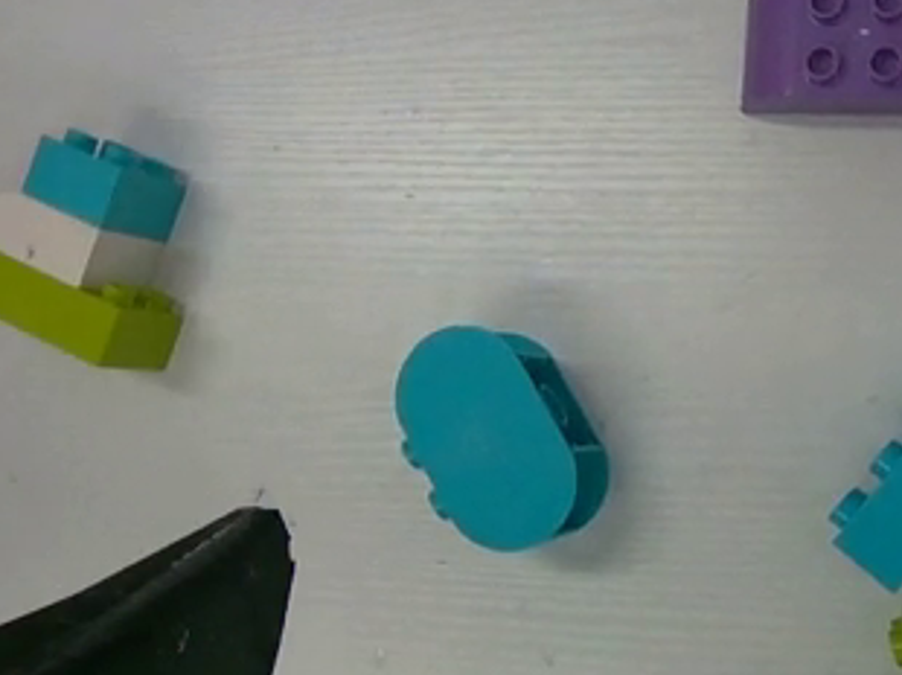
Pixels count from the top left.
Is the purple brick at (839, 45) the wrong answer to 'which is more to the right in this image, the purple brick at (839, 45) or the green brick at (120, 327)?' No.
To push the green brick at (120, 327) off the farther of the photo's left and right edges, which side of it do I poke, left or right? Left.
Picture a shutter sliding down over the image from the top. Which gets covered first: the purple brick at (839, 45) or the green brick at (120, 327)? The purple brick.
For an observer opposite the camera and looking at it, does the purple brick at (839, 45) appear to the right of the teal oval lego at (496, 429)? No.
